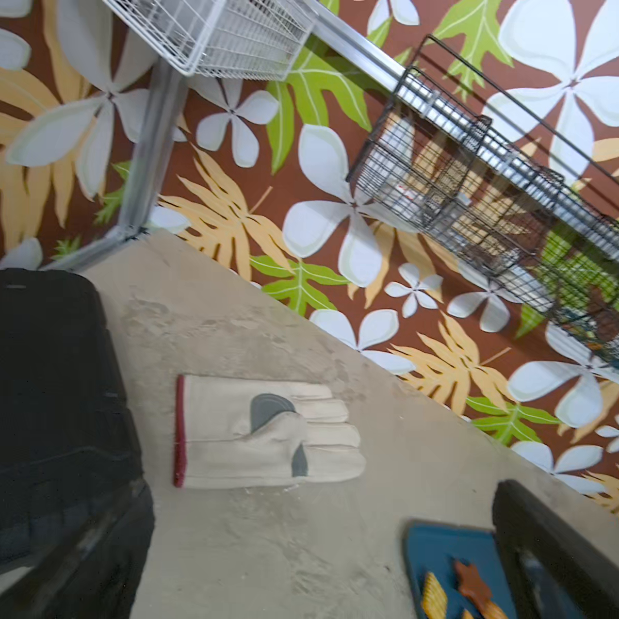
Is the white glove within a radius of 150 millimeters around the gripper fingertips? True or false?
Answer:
False.
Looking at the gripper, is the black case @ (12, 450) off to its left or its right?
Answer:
left
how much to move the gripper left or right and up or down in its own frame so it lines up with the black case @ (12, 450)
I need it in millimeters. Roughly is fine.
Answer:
left: 220; down: 107
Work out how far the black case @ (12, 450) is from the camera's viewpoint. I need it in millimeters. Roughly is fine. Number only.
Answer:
243
